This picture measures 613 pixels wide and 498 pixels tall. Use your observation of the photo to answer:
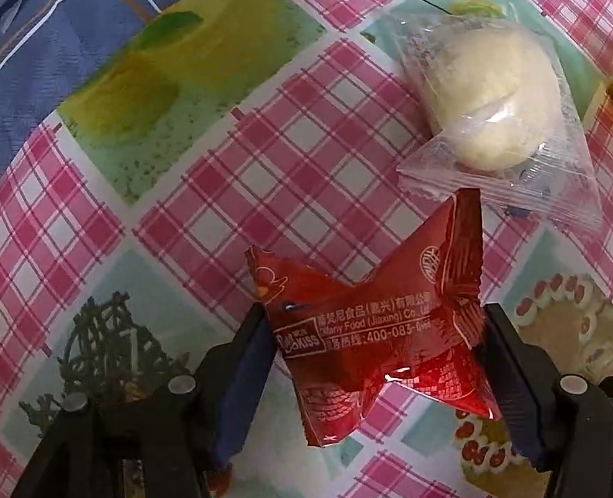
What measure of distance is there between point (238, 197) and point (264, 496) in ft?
0.381

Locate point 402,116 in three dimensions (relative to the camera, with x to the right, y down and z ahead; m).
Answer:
(0.039, -0.056, 0.150)

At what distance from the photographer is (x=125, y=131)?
5.47 inches

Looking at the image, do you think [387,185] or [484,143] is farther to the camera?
[387,185]

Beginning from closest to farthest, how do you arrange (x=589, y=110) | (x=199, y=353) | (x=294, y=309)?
1. (x=294, y=309)
2. (x=199, y=353)
3. (x=589, y=110)

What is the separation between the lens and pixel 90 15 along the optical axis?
5.67 inches

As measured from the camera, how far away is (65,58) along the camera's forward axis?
0.461 ft

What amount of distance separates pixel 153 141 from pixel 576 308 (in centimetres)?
20.0

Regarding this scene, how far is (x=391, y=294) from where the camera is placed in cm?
9.9

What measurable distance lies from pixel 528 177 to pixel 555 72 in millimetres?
45

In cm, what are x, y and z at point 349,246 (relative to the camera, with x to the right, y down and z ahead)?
(1.6, -0.1, 14.1)

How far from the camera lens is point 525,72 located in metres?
0.108

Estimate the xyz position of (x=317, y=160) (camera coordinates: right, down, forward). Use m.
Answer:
(0.004, -0.034, 0.145)

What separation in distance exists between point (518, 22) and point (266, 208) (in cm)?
17.6

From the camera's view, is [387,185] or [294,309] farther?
[387,185]

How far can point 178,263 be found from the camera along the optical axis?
13.5 centimetres

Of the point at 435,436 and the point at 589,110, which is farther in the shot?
the point at 589,110

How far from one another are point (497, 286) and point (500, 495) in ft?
0.331

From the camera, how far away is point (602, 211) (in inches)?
6.01

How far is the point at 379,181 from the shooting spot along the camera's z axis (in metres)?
0.146

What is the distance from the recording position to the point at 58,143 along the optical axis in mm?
135

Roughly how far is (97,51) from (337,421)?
0.598ft

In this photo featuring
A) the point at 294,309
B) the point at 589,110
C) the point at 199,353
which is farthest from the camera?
the point at 589,110
